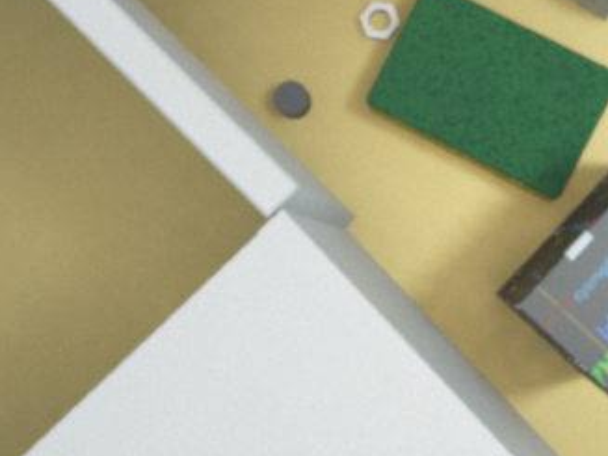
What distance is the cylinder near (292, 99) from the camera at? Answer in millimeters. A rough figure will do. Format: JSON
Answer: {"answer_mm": 631}
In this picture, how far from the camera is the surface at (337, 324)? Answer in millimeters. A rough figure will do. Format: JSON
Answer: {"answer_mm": 360}
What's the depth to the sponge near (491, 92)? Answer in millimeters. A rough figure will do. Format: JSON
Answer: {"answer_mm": 601}
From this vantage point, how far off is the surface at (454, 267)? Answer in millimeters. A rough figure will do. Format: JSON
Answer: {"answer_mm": 640}
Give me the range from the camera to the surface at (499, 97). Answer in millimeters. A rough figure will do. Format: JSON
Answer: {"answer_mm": 601}
